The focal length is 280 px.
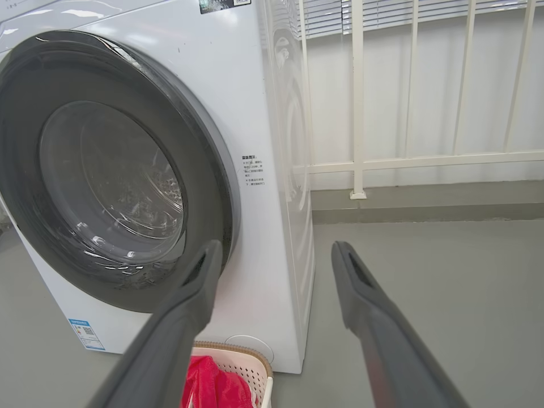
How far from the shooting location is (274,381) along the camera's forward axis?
23.38 inches

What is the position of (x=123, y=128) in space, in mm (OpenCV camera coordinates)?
(-265, -133, 483)

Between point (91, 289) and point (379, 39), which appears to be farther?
point (379, 39)

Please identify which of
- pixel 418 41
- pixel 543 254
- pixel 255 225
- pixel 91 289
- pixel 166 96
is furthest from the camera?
pixel 418 41

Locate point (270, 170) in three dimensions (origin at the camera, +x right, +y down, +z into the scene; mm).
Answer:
(-4, -49, 410)

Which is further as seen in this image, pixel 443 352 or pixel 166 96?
pixel 443 352

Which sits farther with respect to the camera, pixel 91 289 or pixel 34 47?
pixel 91 289

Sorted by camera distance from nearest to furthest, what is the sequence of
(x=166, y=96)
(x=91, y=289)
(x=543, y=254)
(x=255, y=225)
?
(x=166, y=96), (x=255, y=225), (x=91, y=289), (x=543, y=254)

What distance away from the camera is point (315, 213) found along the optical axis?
4.035 ft

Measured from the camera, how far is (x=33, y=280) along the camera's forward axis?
1.094 metres

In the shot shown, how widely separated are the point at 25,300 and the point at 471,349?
55.67 inches

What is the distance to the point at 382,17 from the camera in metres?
1.023

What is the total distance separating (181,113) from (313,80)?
3.160ft

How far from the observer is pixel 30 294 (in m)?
1.010

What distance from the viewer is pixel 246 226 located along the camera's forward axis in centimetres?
45.4

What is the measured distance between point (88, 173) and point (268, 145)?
41.6 cm

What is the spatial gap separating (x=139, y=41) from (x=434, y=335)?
832 millimetres

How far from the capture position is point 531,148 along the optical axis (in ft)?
3.594

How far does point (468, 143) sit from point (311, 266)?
898mm

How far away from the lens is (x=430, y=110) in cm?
114.1

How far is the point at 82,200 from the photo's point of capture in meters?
0.568

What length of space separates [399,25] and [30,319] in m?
1.669

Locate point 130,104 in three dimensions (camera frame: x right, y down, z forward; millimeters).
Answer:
(-201, -141, 386)
